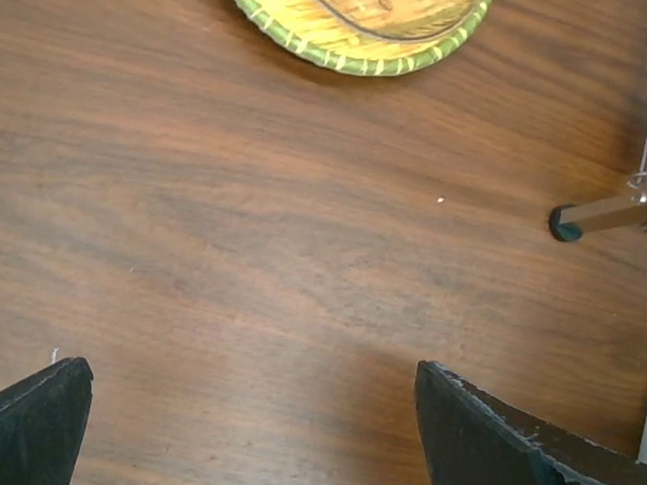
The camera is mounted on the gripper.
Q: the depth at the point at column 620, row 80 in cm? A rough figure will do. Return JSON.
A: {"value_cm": 39}
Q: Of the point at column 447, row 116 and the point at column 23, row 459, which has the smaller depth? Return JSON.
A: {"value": "point at column 23, row 459"}
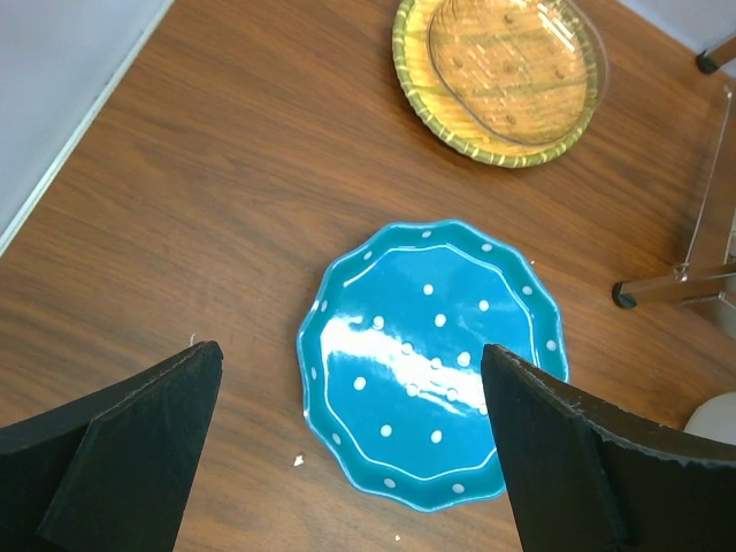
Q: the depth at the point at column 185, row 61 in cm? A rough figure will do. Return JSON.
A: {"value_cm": 32}
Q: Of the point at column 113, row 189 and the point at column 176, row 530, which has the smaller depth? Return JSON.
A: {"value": "point at column 176, row 530"}
